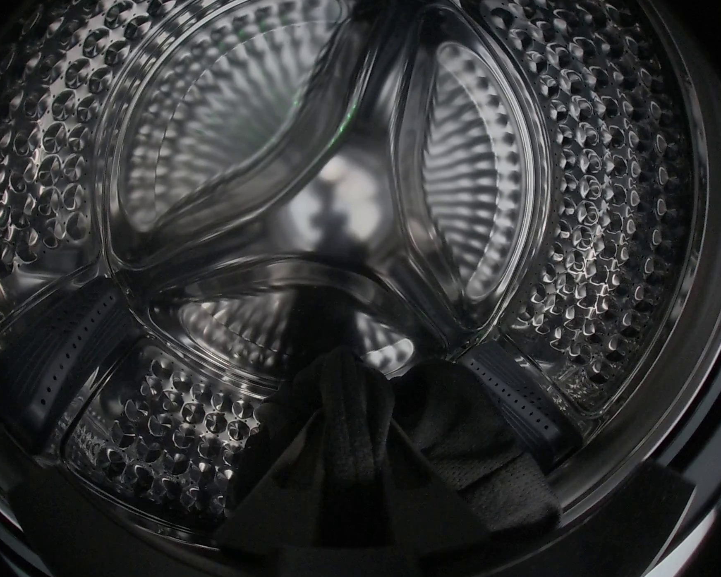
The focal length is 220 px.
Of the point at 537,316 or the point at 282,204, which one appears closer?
the point at 282,204

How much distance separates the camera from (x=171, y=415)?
0.147 meters

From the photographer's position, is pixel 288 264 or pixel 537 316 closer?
pixel 288 264

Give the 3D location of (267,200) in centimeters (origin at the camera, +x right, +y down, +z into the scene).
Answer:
(-7.0, -6.7, 14.7)

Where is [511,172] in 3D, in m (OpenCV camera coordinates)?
(0.176, -0.136, 0.203)

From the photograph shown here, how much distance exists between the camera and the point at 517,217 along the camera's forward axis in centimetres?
22.9

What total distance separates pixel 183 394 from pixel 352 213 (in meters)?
0.255

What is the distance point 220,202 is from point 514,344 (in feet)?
1.173

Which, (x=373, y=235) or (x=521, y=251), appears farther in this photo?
(x=521, y=251)

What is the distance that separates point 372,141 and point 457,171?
9.2 centimetres

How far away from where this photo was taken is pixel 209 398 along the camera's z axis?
0.641 feet

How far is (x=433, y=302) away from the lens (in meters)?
0.242

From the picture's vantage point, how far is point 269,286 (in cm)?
18.9

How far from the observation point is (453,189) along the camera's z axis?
188 mm

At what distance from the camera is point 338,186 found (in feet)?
0.501

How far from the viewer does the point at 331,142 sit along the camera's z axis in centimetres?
13.7

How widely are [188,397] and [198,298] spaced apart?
113 millimetres

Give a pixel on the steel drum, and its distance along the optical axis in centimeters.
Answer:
(322,202), 15.6 centimeters
